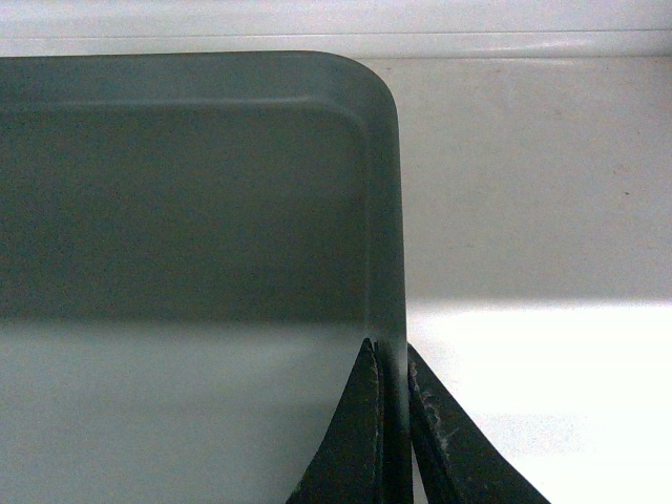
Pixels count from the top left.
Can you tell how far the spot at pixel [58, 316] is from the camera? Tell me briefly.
The range from the camera to the spot at pixel [58, 316] is 12.0 centimetres.
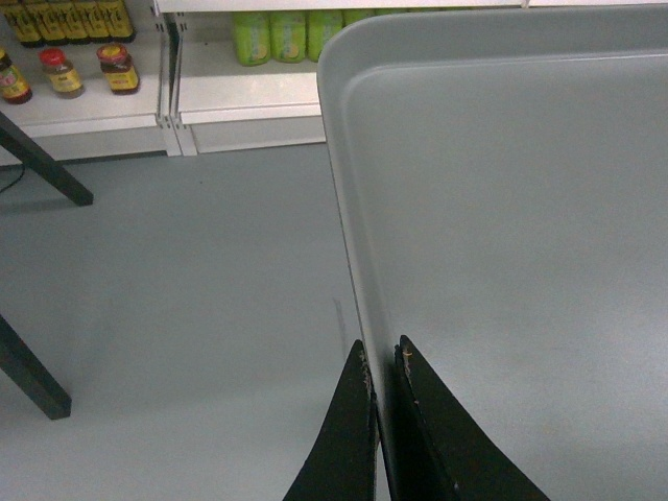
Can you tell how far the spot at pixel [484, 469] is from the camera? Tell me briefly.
The range from the camera to the spot at pixel [484, 469] is 6.2 centimetres.
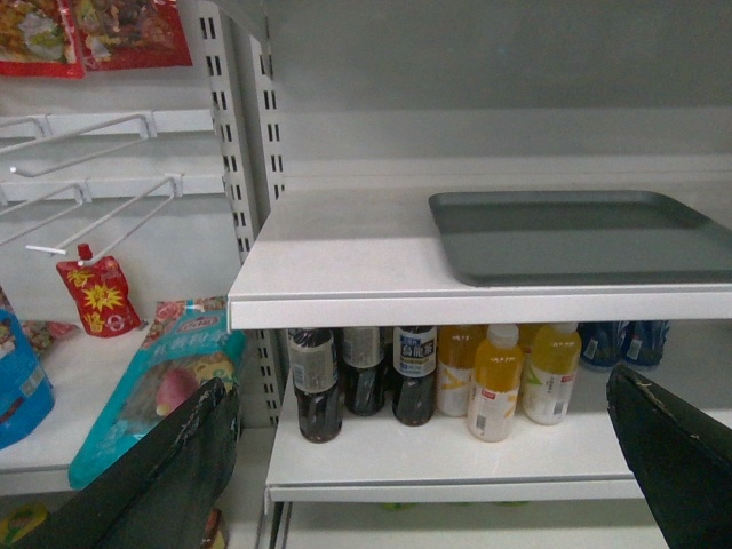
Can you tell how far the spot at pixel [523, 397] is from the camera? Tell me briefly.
The range from the camera to the spot at pixel [523, 397] is 70.6 centimetres.
